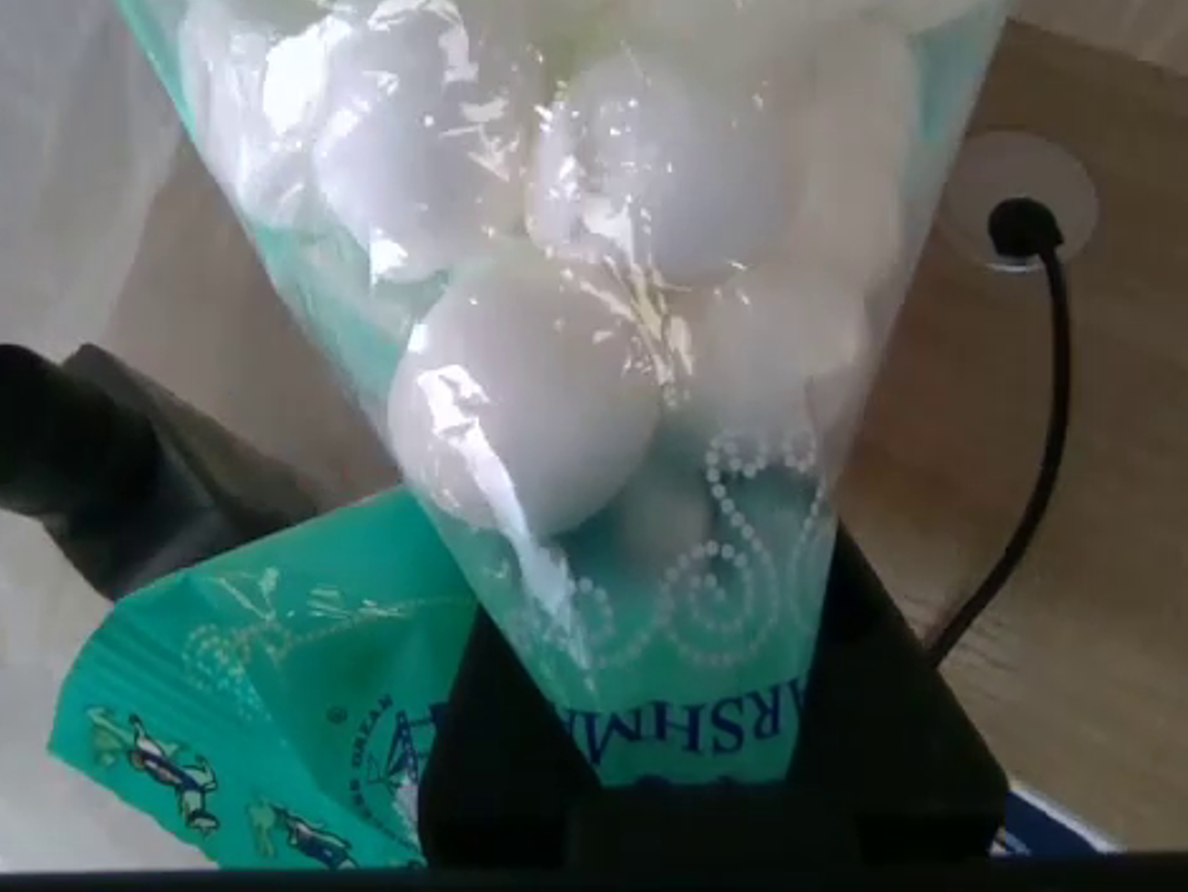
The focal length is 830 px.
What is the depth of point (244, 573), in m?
0.096
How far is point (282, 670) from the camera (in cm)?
9.3
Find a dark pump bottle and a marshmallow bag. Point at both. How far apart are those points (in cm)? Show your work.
Dark pump bottle: at (64, 444), depth ≈ 17.8 cm
Marshmallow bag: at (583, 181), depth ≈ 6.5 cm
Gap across the image ≈ 11.4 cm
Depth gap = 17.8 − 6.5 = 11.3 cm
Straight-line distance = √(gap across the image² + depth gap²) = √(11.4² + 11.3²) = 16.1 cm
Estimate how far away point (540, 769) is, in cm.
7.4
